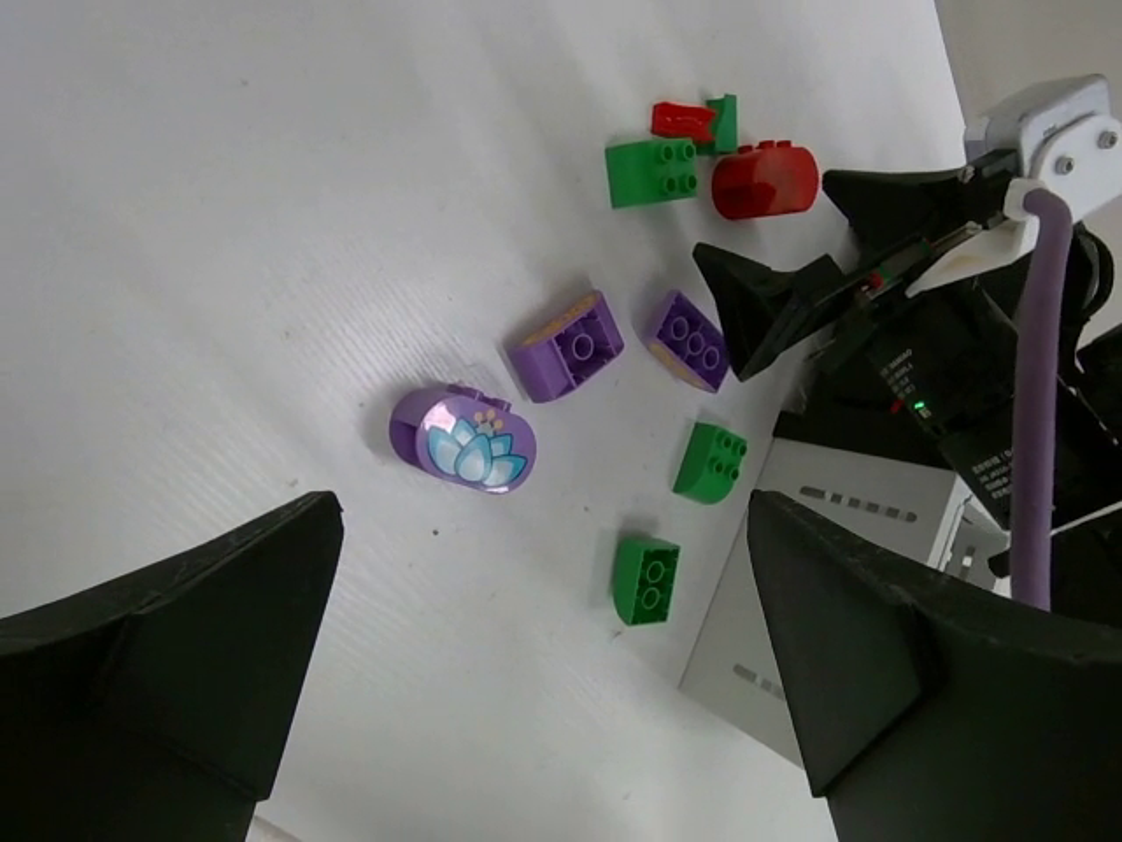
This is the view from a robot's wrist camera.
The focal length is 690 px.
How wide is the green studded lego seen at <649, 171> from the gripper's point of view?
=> 31 mm.
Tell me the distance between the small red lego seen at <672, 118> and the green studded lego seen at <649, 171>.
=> 40 mm.
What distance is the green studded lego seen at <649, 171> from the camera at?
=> 360 mm.
